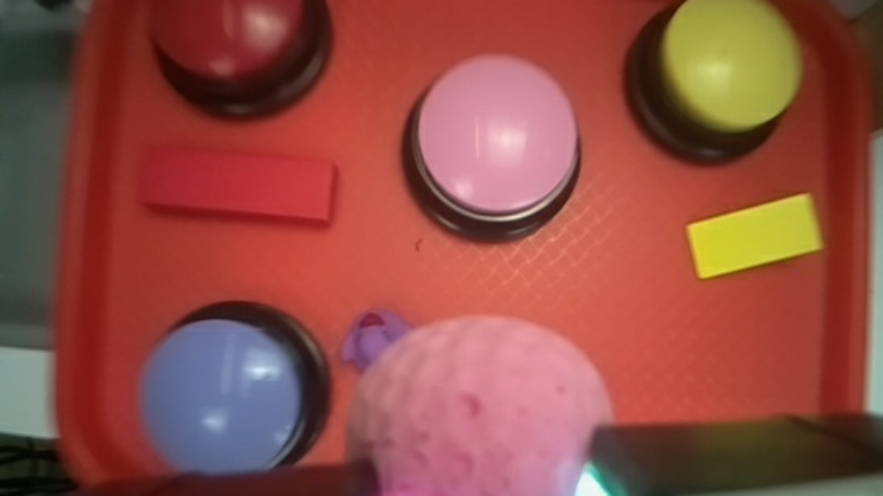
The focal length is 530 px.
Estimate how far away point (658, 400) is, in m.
0.269
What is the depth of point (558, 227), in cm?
26.5
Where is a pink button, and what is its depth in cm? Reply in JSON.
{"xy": [495, 136], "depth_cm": 23.0}
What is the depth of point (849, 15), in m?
0.283
